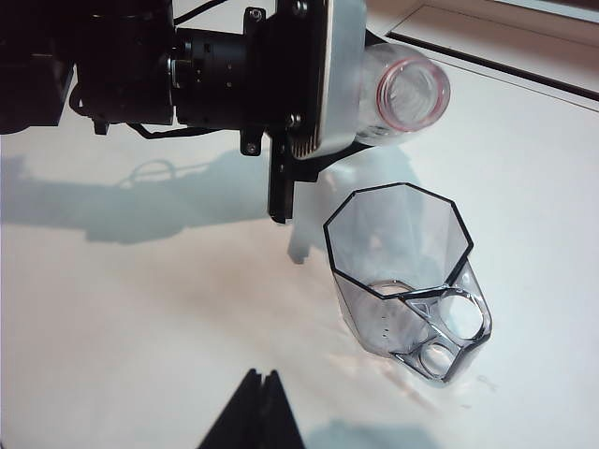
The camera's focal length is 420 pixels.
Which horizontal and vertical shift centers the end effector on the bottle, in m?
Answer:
0.053 right and 0.029 up
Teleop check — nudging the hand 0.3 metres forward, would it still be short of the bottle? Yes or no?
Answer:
No.
